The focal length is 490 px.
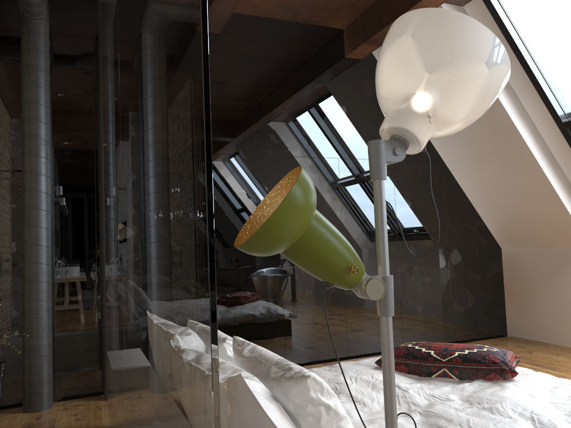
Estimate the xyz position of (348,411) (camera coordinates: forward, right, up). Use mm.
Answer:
(2130, 270, -849)

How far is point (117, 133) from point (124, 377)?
1004 mm

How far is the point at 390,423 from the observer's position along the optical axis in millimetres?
896

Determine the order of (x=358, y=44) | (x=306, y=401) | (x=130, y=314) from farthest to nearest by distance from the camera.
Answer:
(x=358, y=44) > (x=130, y=314) > (x=306, y=401)

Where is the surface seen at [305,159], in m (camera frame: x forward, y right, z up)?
(4.88, 0.20, 0.54)

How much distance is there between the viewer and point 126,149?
1.76 metres

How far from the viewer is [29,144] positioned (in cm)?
371

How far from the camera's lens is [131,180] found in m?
1.59

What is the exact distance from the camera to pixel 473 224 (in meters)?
5.63

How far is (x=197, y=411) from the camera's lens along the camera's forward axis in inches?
29.1

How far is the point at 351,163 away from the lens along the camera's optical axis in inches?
200

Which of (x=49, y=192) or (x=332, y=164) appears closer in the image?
(x=49, y=192)

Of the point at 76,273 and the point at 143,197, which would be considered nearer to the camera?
the point at 143,197

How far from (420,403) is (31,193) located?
120 inches

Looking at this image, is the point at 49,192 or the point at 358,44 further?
the point at 358,44

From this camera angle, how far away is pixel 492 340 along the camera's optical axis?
17.9 ft

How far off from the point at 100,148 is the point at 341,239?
11.6 ft

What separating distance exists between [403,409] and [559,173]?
11.1 feet

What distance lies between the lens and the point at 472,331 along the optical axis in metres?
5.51

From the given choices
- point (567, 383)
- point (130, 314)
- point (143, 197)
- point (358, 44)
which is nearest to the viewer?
point (143, 197)

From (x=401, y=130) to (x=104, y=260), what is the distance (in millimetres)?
3417

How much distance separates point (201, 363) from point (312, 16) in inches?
184

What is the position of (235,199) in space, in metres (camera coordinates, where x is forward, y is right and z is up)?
(4.57, -0.46, 0.13)
